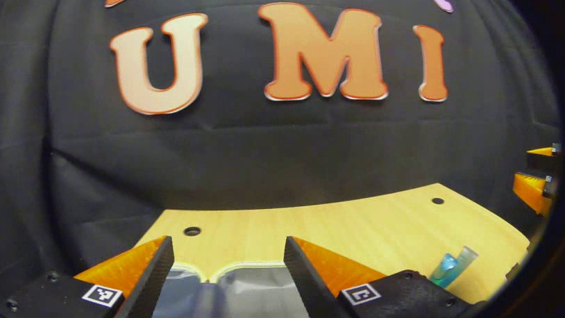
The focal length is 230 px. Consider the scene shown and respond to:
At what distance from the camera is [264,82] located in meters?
0.578

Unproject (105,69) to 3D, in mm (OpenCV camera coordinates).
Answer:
(-517, -312, 460)

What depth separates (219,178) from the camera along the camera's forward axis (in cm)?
67.2

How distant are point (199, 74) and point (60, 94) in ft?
1.736

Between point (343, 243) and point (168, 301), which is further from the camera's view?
point (343, 243)

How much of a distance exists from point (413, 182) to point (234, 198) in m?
0.743

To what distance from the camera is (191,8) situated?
446 mm

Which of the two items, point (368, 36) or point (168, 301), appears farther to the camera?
point (368, 36)

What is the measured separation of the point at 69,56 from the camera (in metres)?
0.397

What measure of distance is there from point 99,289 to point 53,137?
875mm

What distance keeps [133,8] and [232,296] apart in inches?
35.10

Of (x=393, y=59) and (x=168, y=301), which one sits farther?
(x=393, y=59)

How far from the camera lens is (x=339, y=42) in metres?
0.563

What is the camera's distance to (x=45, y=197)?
0.460 meters

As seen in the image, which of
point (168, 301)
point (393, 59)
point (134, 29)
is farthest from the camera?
point (393, 59)

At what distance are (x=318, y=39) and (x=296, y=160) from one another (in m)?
0.420

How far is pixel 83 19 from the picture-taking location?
360 millimetres

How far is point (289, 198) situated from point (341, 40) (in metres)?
0.601

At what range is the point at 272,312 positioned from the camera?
0.332m

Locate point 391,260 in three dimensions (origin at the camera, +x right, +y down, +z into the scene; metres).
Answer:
(0.300, 0.293, 0.475)

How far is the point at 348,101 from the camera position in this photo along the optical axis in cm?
65.0

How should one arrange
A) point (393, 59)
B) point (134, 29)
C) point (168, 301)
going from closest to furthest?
point (168, 301), point (134, 29), point (393, 59)

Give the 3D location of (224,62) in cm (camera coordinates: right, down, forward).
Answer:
(-14.5, -29.6, 53.3)
